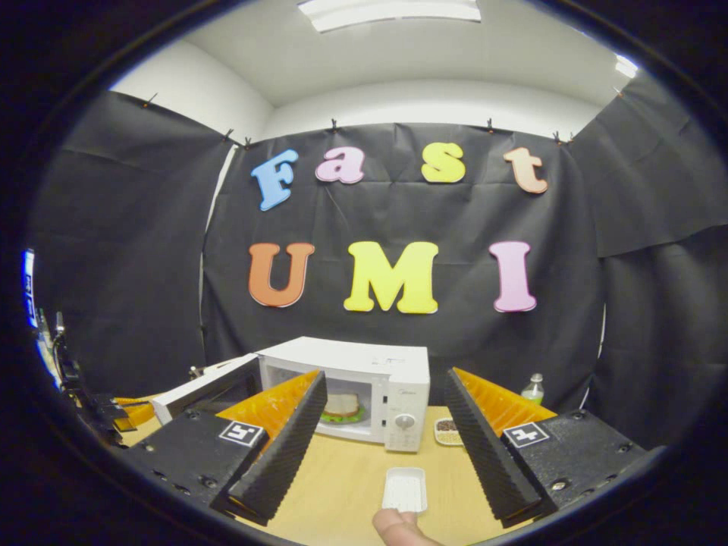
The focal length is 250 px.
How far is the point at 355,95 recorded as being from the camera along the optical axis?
1.518m

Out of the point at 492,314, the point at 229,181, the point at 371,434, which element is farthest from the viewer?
the point at 229,181

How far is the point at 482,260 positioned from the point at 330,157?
33.00 inches

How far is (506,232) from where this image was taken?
0.797 metres

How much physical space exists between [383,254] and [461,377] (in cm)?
78.4

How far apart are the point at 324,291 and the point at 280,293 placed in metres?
0.191

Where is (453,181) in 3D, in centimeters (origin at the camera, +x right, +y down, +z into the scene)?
(36.5, -43.1, 88.0)

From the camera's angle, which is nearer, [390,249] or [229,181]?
[390,249]

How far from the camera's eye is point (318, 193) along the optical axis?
0.979 metres

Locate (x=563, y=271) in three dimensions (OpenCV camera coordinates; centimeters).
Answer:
(78.4, -1.4, 70.9)

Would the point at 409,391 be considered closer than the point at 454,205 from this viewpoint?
Yes

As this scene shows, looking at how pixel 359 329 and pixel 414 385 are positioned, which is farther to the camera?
pixel 359 329

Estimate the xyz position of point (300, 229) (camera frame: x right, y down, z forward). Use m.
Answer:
(-0.267, -0.207, 0.973)

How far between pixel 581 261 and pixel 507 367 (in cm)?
58.6

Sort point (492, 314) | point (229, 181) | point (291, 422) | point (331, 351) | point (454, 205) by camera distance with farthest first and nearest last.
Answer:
point (229, 181) > point (454, 205) > point (492, 314) > point (331, 351) > point (291, 422)

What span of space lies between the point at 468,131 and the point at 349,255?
2.931 feet

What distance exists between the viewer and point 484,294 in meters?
0.772

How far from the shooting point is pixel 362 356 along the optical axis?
56.5 cm

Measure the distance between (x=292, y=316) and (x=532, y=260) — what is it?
964 mm

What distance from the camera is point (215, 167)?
1.013 metres

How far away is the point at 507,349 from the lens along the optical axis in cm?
72.5

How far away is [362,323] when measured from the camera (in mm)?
861

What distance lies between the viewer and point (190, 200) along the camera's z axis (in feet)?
2.972
